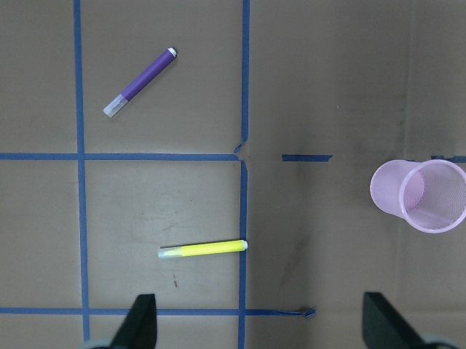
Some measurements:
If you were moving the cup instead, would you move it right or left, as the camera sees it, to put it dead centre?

left

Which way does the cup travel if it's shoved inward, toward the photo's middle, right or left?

left

